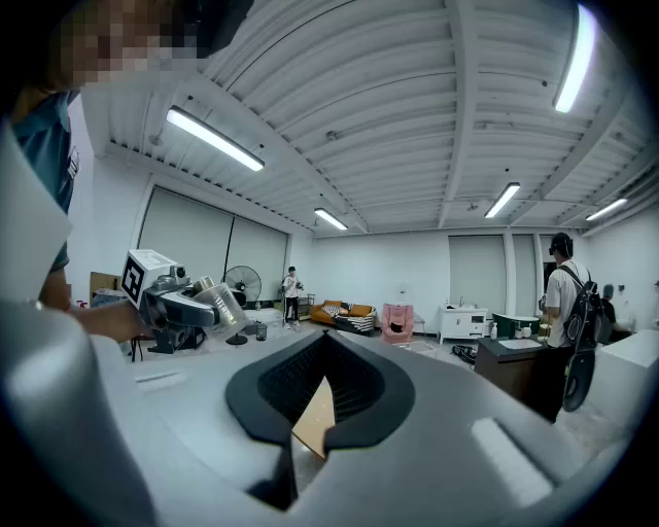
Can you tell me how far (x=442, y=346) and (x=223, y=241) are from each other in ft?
17.289

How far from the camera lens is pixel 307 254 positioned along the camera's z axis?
526.7 centimetres

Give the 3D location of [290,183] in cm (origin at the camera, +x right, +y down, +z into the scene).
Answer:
(-68.0, -137.2, 259.2)

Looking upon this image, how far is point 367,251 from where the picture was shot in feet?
14.657

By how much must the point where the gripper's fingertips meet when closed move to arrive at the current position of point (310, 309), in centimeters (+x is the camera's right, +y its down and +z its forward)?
(-58.9, 152.7, 478.3)

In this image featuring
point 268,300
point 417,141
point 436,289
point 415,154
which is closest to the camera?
point 417,141

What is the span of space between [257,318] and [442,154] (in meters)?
4.592

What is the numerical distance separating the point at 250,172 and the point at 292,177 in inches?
28.39

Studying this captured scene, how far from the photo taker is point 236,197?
3.028 meters

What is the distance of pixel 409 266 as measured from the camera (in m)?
3.803

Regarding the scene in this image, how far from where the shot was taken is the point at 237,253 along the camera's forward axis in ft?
11.194

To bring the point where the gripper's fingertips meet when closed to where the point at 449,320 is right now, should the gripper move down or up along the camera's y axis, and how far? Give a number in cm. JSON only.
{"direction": "down", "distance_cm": 124.5}

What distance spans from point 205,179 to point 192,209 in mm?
671

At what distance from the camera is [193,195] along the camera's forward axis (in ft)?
7.481

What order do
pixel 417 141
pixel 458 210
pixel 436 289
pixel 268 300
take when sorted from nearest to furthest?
pixel 417 141, pixel 458 210, pixel 436 289, pixel 268 300

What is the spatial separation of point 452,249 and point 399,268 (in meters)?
1.504

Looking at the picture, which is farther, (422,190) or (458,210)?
(458,210)

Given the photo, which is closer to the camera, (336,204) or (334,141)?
(334,141)

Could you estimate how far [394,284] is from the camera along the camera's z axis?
3912 millimetres

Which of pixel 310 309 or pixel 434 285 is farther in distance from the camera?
pixel 310 309

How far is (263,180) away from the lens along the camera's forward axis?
2.495 meters

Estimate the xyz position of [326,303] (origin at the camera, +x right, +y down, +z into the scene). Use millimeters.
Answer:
(-64, 1344, 4802)

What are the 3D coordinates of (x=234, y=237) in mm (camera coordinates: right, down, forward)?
(-2233, -546, 3343)

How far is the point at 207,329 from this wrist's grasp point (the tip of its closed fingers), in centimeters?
18.5

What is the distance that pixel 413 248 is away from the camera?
382.7 centimetres

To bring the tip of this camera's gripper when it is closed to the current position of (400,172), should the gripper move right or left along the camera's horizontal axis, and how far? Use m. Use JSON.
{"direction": "right", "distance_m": 1.063}

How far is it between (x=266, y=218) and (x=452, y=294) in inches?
200.69
